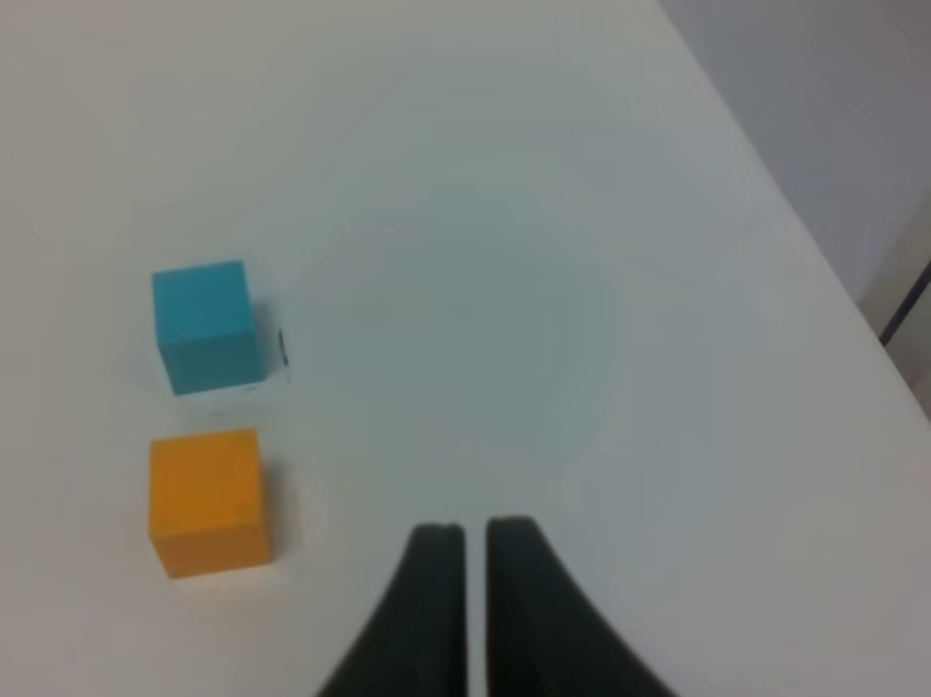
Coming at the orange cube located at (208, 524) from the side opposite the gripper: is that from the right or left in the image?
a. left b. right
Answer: a.
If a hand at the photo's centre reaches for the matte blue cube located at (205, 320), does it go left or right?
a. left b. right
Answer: a.
